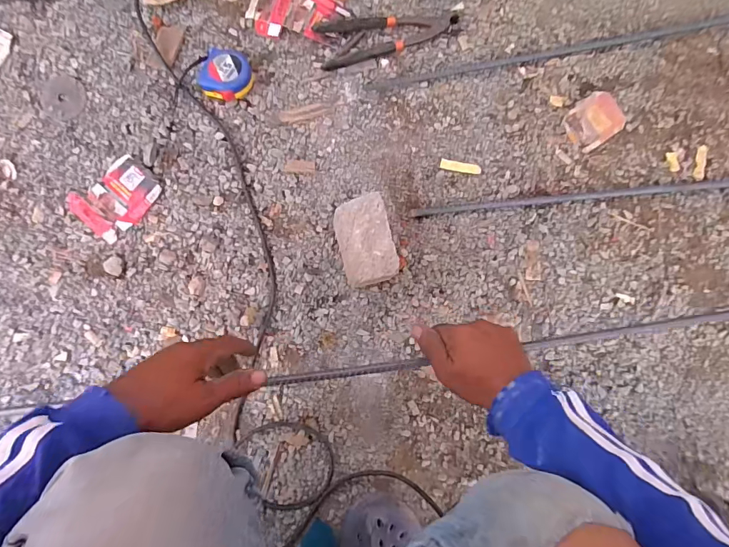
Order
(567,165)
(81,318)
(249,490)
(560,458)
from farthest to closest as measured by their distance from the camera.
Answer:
(567,165) → (81,318) → (560,458) → (249,490)

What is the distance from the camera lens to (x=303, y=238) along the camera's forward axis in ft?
1.94

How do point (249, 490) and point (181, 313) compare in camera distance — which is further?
point (181, 313)

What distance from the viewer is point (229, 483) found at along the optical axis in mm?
260

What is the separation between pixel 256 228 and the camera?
594 millimetres

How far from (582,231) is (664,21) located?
360mm

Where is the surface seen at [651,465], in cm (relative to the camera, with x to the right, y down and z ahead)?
(21.4, 14.3, 31.2)

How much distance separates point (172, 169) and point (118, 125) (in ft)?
0.35

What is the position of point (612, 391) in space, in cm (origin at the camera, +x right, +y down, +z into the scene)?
(34.6, 16.4, 58.1)

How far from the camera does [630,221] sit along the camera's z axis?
610 mm

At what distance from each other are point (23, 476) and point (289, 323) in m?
0.34

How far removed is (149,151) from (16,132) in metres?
0.20

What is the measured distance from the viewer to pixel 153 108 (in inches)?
23.75

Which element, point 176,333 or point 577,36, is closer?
point 176,333

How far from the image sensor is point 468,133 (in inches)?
24.44

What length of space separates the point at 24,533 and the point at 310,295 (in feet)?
1.28

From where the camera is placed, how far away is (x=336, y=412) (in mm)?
562

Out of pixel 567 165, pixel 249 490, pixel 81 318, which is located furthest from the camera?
pixel 567 165

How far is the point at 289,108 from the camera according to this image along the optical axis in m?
0.61

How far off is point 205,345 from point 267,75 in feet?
1.42

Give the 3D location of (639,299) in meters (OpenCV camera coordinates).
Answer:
(0.393, 0.037, 0.596)

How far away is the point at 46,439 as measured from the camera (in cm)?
27.8

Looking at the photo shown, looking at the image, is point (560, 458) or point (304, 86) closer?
point (560, 458)
